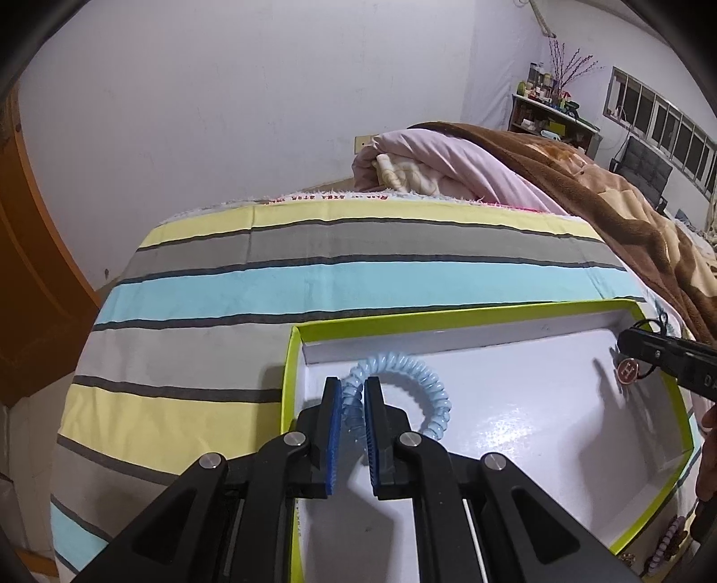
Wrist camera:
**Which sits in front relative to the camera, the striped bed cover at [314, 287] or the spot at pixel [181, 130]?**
The striped bed cover at [314, 287].

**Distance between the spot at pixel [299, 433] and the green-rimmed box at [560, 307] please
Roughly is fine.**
17cm.

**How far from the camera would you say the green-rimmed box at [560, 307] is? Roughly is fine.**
14cm.

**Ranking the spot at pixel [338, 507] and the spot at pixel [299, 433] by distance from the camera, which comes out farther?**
The spot at pixel [338, 507].

